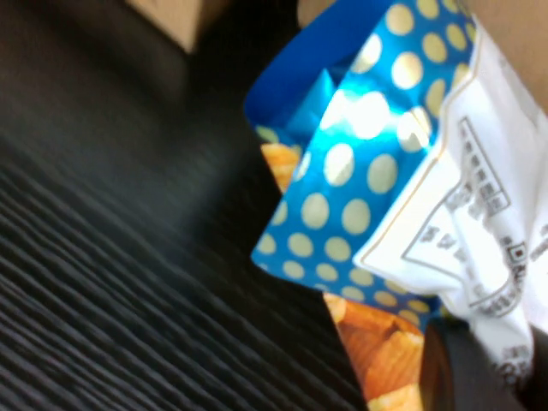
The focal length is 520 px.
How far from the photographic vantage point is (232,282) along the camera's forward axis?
0.620ft

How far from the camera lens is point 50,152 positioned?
0.178m

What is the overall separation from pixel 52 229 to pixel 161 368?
59mm

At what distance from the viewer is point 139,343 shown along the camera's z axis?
17.6cm

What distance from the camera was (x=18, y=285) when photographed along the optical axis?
0.551 feet

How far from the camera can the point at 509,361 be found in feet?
0.331

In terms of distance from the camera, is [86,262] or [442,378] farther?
[86,262]

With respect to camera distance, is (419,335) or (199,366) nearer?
(419,335)

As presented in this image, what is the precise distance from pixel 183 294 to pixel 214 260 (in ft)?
0.053

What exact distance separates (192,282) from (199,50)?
3.52 inches

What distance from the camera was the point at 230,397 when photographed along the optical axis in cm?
18.1

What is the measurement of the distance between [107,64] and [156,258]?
0.239ft

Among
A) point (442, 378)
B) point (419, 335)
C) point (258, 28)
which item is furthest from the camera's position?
point (258, 28)

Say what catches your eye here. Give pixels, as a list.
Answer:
- bag (368, 189)

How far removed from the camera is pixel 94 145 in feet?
0.599

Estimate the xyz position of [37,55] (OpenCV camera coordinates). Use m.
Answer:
(-0.082, -0.056, 0.182)

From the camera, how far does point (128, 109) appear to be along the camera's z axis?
7.44 inches

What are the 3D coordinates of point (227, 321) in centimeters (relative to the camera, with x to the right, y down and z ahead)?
(-1.6, 3.7, 18.6)
